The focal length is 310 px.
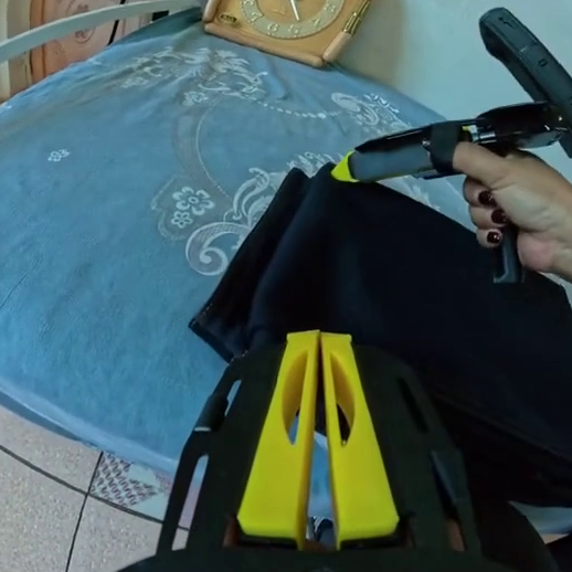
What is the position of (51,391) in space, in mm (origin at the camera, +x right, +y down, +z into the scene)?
(-232, 89, 243)

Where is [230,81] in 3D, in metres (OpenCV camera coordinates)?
(-0.154, -0.548, 0.743)

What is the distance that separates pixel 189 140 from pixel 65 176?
215mm

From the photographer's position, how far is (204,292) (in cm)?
34.1

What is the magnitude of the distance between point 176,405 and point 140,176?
0.334m

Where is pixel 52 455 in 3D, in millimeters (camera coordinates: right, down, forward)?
(-827, 525, 790)

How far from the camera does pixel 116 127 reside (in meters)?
0.486

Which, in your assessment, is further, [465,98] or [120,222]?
[465,98]

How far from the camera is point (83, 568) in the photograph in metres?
0.602

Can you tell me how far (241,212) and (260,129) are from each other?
0.905ft

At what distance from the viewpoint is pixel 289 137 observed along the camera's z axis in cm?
62.1

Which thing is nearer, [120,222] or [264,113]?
[120,222]

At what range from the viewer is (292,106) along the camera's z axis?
733 millimetres

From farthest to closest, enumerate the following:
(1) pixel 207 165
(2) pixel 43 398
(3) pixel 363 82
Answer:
(3) pixel 363 82 → (1) pixel 207 165 → (2) pixel 43 398

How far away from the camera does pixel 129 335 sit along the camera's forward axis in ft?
0.946

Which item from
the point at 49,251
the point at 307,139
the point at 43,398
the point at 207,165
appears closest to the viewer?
the point at 43,398

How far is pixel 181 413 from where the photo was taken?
26.6 centimetres

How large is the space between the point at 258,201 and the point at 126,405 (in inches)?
12.98

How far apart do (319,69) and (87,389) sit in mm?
1240

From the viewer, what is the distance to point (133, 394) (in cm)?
26.3

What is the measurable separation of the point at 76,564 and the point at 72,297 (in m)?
1.026

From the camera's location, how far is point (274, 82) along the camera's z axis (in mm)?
813

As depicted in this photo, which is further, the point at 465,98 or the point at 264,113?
the point at 465,98
